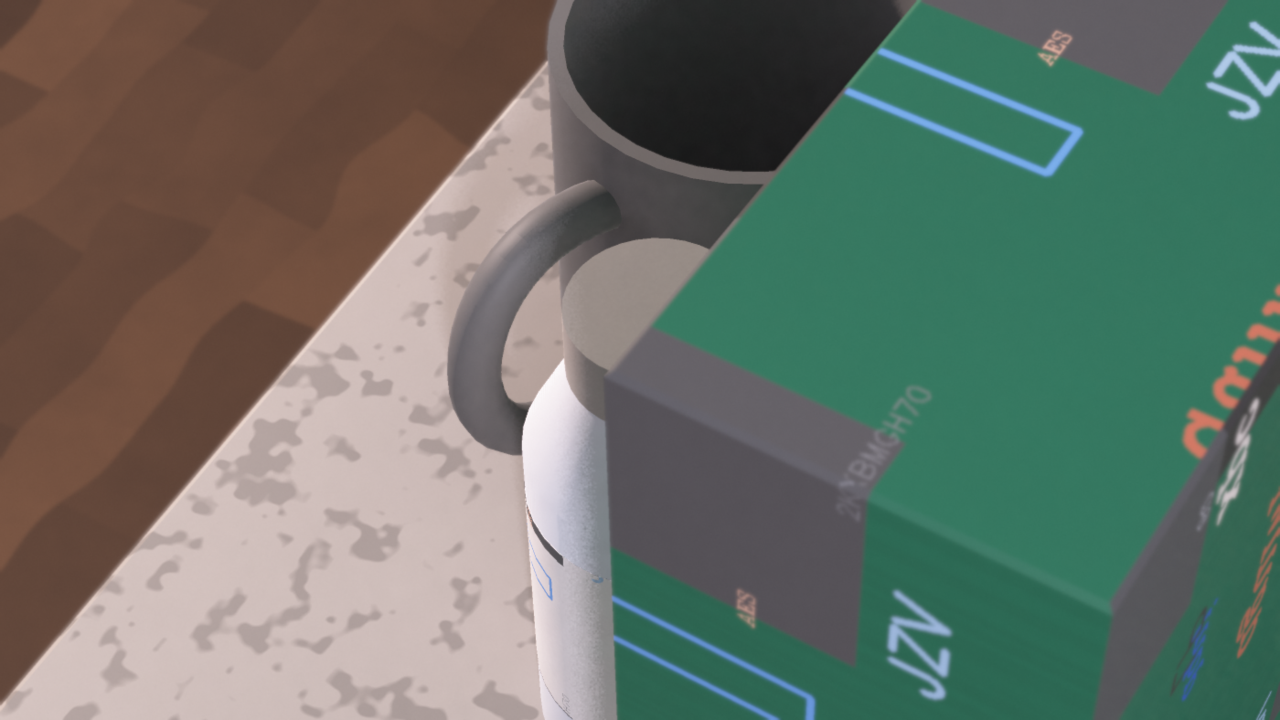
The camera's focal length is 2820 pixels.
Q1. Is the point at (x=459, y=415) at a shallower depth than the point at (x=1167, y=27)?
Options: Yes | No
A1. No

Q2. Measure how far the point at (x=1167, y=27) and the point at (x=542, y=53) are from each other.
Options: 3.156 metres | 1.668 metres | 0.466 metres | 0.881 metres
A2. 1.668 metres

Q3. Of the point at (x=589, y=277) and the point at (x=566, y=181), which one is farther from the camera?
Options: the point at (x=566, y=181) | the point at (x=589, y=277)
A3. the point at (x=566, y=181)

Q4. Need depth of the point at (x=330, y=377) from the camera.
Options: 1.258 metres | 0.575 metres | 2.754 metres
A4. 0.575 metres

